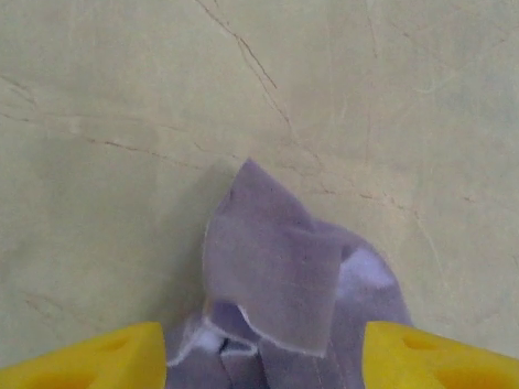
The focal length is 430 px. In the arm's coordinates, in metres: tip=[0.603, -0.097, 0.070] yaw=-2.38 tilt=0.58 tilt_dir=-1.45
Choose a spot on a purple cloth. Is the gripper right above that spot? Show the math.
Purple cloth: at (265, 371)
Going straight down, the gripper lands at: (215, 300)
Offset right in the picture ≈ 0.012 m
Offset up in the picture ≈ -0.020 m
Picture right, in the arm's axes = (cos(yaw), sin(yaw)) = (cos(-2.38), sin(-2.38)) = (-0.724, -0.690)
Picture up, in the arm's axes = (-sin(yaw), cos(yaw)) = (0.690, -0.724)
Move = offset right · picture right + offset up · picture up = 0.012 · (-0.724, -0.690) + (-0.020) · (0.690, -0.724) = (-0.022, 0.006) m
Goal = tip + move = (0.603, -0.097) + (-0.022, 0.006) = (0.581, -0.091) m
Length of the move = √((-0.022)² + 0.006²) = 0.023 m
Lined up (within 0.02 m)? 0.023 ≥ 0.02, so no
